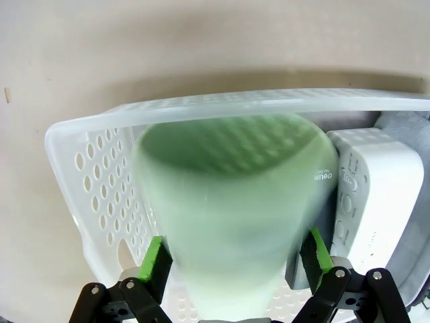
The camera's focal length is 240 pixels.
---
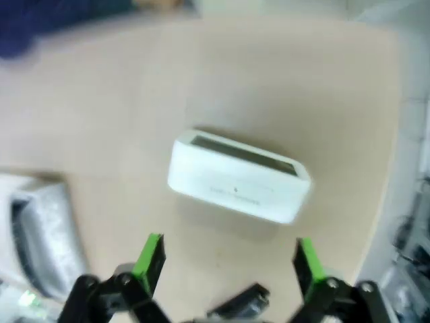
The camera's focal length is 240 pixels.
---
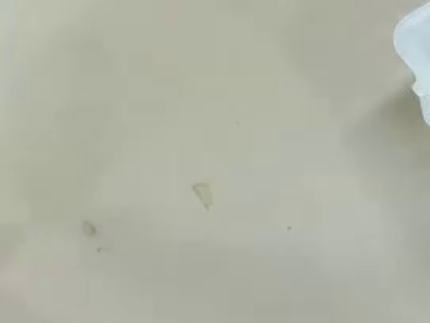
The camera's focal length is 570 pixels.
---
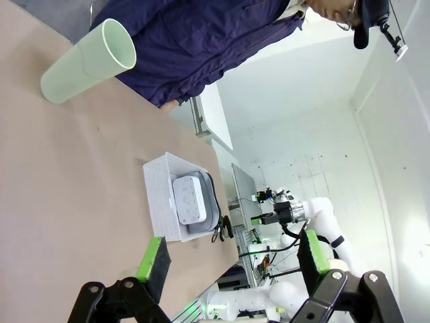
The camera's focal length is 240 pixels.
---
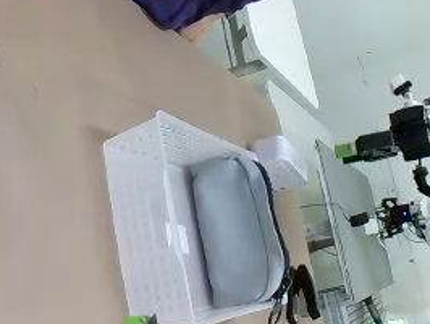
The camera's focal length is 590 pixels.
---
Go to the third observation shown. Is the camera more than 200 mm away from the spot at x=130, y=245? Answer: yes
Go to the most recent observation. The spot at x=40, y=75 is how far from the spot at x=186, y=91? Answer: Roughly 340 mm in a straight line.
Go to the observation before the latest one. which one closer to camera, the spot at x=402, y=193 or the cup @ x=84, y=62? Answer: It looks like the cup @ x=84, y=62 is nearer.
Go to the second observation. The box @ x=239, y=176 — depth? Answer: I'd estimate 215 mm.
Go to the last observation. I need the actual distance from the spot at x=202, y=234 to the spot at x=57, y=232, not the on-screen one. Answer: Around 261 mm, point to point.
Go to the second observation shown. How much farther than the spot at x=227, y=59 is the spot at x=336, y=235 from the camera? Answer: The spot at x=336, y=235 is farther by 43 mm.
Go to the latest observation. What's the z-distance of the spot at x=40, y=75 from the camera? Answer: Maybe 533 mm.
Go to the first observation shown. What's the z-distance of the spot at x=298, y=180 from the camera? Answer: It's about 109 mm away.
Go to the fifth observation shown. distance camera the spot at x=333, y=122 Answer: Close to 3667 mm.
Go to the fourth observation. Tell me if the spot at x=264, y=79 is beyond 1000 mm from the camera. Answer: yes
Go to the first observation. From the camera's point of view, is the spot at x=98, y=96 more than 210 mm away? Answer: no
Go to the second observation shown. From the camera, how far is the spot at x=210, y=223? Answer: Looks like 311 mm.
